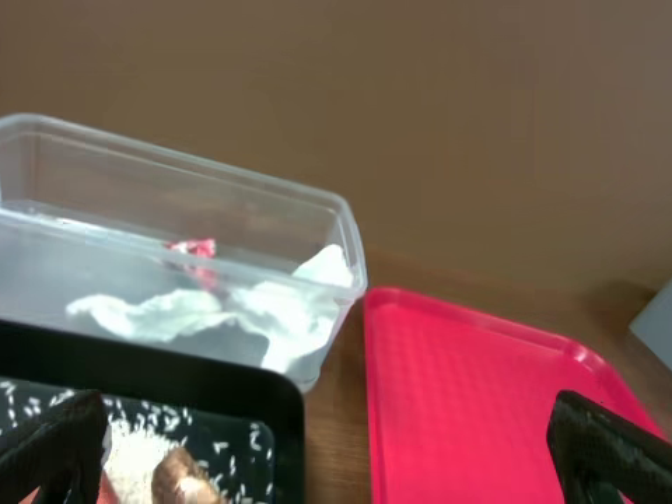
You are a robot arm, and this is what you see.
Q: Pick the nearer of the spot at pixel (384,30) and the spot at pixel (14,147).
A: the spot at pixel (14,147)
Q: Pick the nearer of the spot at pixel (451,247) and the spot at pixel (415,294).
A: the spot at pixel (415,294)
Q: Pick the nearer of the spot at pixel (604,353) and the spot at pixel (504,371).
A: the spot at pixel (504,371)
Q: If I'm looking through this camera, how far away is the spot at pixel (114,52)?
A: 52.0 cm
